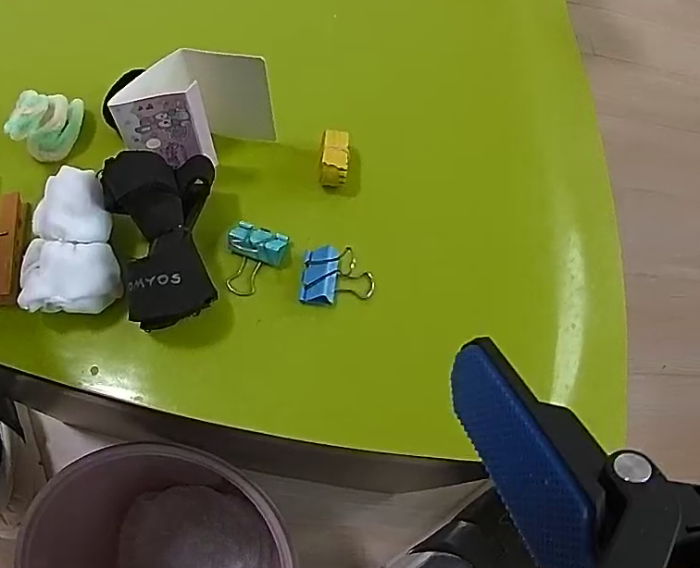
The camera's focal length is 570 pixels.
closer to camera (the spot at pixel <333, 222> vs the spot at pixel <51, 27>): The spot at pixel <333, 222>.
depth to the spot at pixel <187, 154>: 10.4 inches.
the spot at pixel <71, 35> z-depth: 12.6 inches.
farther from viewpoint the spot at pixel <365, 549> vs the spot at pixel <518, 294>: The spot at pixel <365, 549>.
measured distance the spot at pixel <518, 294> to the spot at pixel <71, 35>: 12.5 inches.
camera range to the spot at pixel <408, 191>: 11.2 inches.
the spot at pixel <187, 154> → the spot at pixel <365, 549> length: 18.7 inches.
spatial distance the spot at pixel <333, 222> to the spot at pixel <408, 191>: 1.7 inches.
